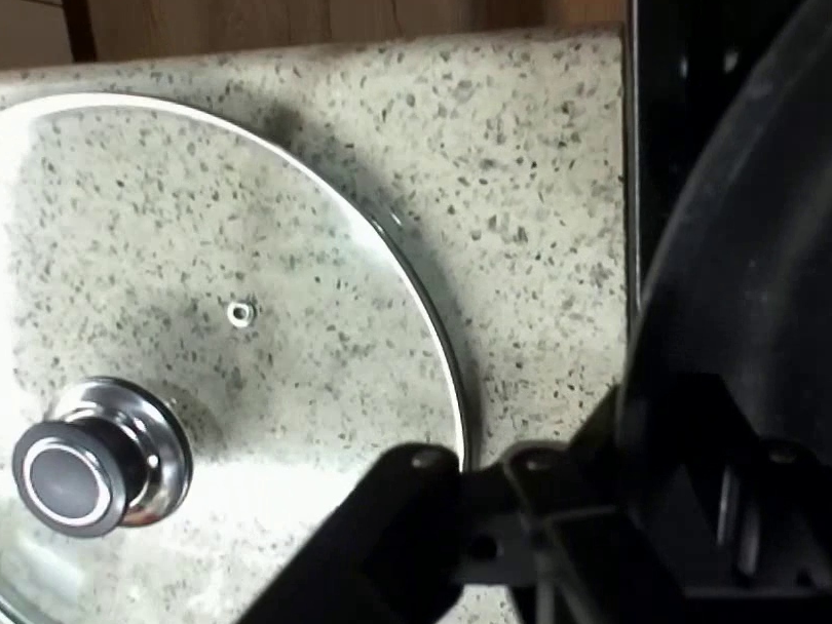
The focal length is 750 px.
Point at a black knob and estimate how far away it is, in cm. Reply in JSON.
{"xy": [80, 461], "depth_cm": 25.9}
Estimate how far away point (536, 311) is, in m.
0.277
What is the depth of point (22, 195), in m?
0.298
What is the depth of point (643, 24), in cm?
19.4
